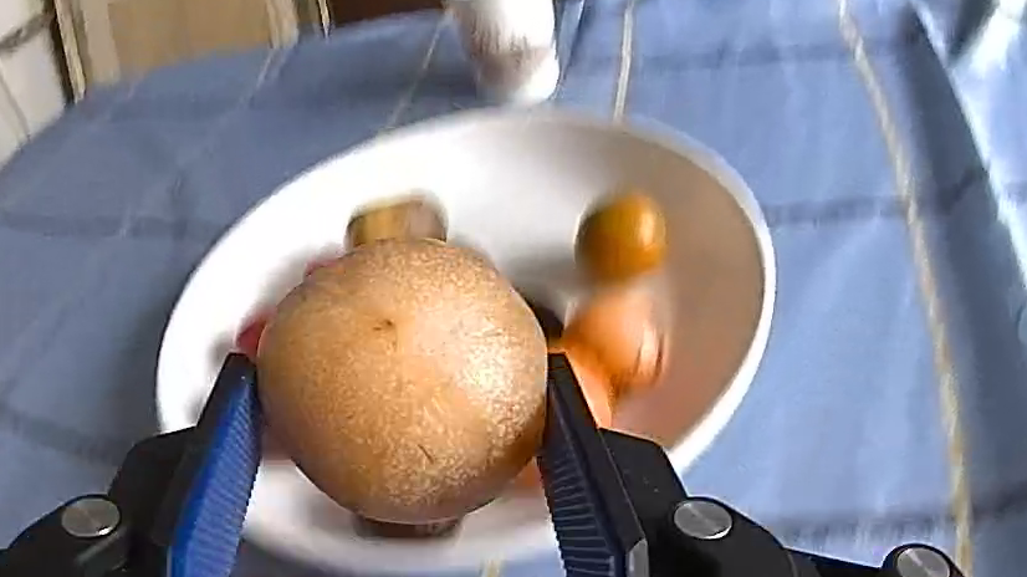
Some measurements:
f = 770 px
1. On screen, relative to the big tan round fruit at [405, 356], is the plate at [516, 182] up or down?
A: down
B: up
B
2. The big tan round fruit at [405, 356] stays put while the plate at [516, 182] is moved to it. Is that move closer to the camera or farther from the camera?
A: closer
B: farther
A
3. Would the big tan round fruit at [405, 356] be too wide to fit between fingers spread 2.5 inches apart?
A: No
B: Yes
A
